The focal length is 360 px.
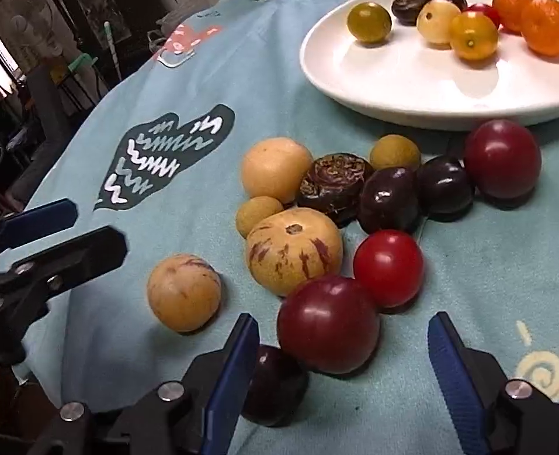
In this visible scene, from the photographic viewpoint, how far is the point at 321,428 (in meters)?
0.128

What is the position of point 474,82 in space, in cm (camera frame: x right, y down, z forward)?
(13.0, -10.2, 20.7)

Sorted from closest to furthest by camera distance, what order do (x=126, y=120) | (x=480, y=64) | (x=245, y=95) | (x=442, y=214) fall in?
(x=442, y=214), (x=480, y=64), (x=245, y=95), (x=126, y=120)

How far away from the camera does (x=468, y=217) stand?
157mm

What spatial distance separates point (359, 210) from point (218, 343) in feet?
0.315

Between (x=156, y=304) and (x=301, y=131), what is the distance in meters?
0.152

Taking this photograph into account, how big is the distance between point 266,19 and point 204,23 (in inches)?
6.87

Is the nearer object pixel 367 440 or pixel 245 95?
pixel 367 440

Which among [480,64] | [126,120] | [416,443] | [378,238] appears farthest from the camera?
[126,120]

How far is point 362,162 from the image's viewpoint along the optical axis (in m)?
0.185

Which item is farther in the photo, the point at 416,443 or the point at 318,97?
the point at 318,97

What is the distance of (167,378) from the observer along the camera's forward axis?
6.78 inches

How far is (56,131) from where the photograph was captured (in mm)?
1794

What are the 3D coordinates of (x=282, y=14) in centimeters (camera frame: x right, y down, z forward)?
(-0.7, -29.1, 43.4)

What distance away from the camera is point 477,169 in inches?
5.67

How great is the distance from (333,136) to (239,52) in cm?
24.3

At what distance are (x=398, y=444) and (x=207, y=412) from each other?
0.265 feet

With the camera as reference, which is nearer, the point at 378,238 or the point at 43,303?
the point at 43,303

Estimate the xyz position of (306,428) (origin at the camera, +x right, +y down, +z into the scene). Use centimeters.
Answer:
(0.8, 8.2, 13.0)

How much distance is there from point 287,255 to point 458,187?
0.083 metres

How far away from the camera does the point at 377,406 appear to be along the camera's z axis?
0.411 feet

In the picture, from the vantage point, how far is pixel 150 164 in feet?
1.056

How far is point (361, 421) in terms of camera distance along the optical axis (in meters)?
0.124
